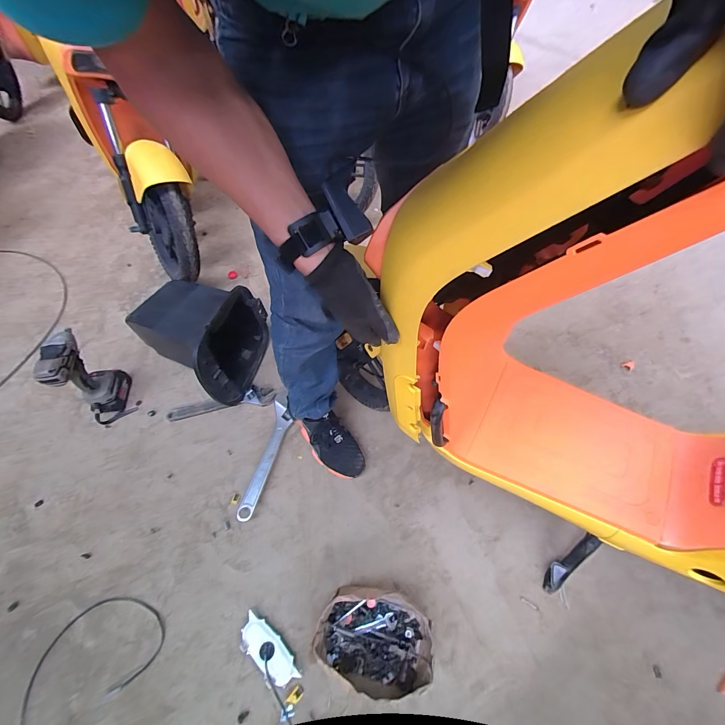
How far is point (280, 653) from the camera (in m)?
0.625
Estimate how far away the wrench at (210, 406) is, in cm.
91.2
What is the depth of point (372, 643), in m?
0.591
